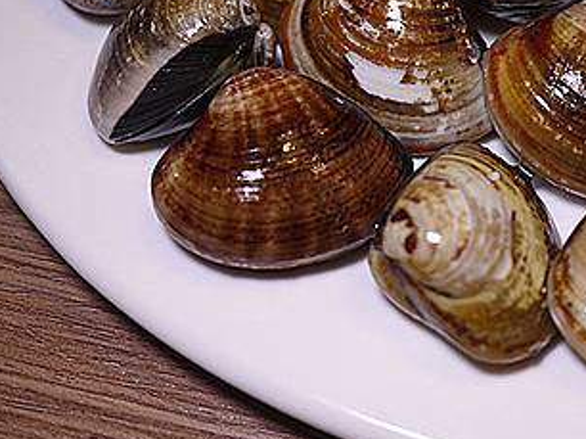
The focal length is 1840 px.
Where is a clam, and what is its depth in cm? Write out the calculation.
Pixel: (276, 175)
Edge pixels: (152, 196), (405, 152)
Span in the image = √((405 − 152)² + (196 − 152)²) = 257 px
Real span ≈ 4.9 cm
Distance from the camera = focal length × real span / span in the image = 1840 × 4.9 / 257 = 35.1 cm
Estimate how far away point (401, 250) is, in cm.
33.5
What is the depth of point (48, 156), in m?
0.370
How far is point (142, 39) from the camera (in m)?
0.369
